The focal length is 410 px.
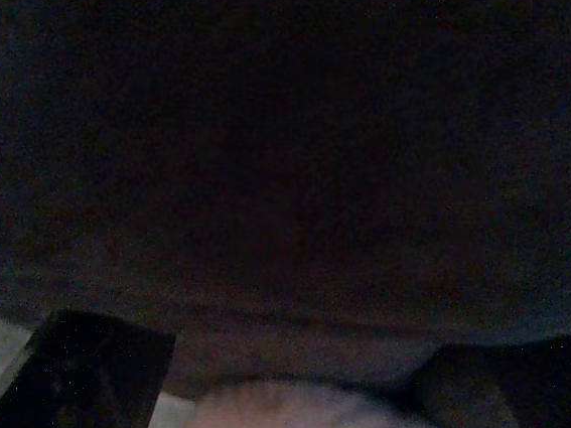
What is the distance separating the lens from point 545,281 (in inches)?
2.24

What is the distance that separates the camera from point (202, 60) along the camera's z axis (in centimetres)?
4.3

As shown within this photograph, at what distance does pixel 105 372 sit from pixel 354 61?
0.188 ft

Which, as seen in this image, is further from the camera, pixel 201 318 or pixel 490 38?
pixel 201 318

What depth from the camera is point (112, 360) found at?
0.065 meters

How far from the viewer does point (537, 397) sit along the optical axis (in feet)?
0.219

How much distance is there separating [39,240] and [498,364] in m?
0.080

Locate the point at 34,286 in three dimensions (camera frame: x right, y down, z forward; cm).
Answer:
(-4.0, 1.2, 6.6)

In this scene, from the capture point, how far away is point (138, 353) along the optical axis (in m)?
0.072

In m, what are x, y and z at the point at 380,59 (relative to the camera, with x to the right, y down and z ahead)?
(0.010, -0.016, 0.040)

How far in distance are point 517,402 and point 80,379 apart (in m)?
0.072

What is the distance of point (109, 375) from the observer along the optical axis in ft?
0.209

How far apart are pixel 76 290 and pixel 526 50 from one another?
69 mm

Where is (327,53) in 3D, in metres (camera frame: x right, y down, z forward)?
(0.004, -0.016, 0.040)

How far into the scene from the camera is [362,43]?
0.129 ft

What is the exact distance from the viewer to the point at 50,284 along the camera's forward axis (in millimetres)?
65

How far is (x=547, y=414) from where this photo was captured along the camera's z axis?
0.212 ft

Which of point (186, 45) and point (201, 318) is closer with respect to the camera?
point (186, 45)

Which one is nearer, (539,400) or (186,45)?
(186,45)
